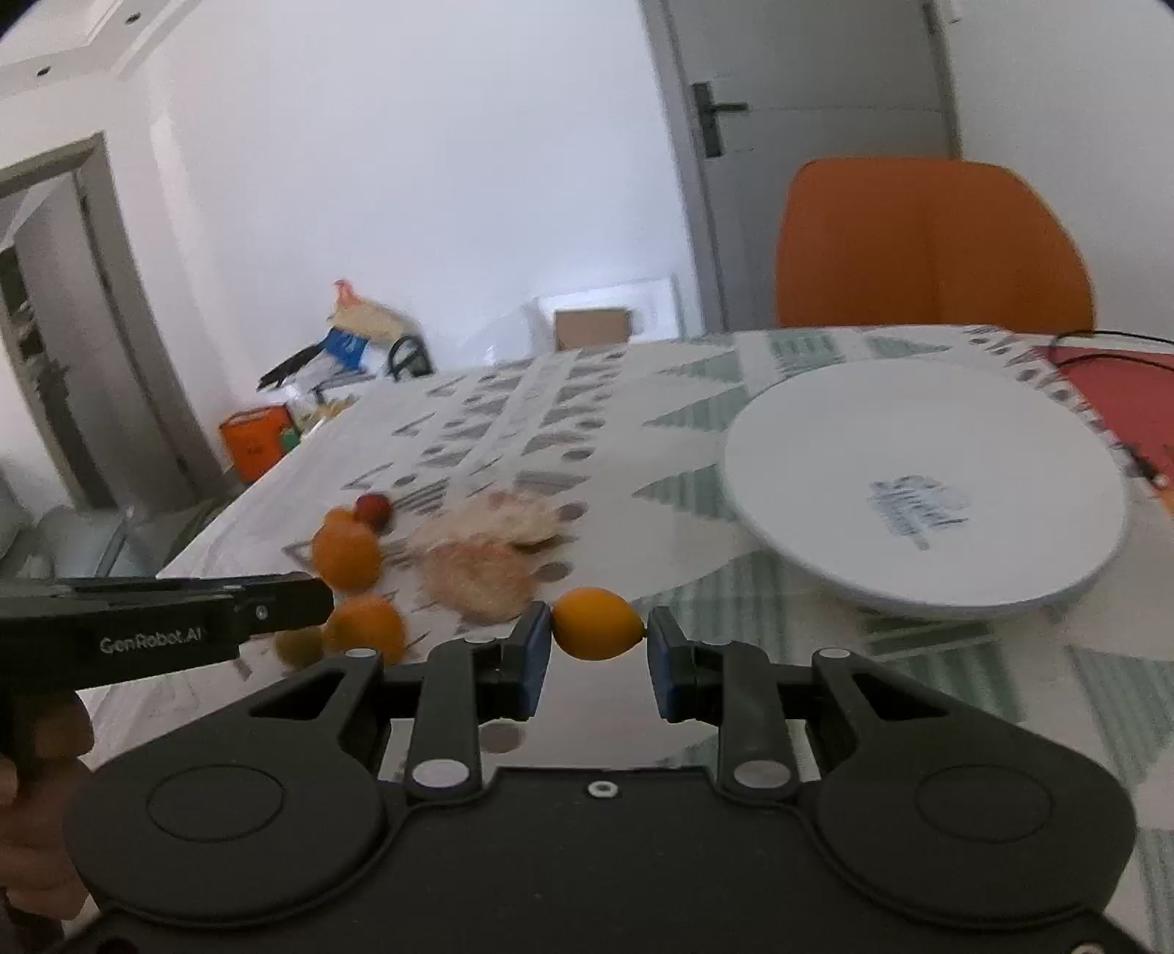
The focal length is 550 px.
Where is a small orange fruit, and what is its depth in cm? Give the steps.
Location: (596, 627)
Endpoints: (598, 588), (598, 660)
Apparent size = 660 - 588 = 72 px
Real size: about 1.8 cm
Depth = focal length * real size / apparent size = 550 * 1.8 / 72 = 13.8 cm
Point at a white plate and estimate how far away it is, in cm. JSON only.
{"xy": [935, 488], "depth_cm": 24.6}
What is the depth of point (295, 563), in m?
0.32
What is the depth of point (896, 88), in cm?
110.0
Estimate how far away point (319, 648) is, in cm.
23.9
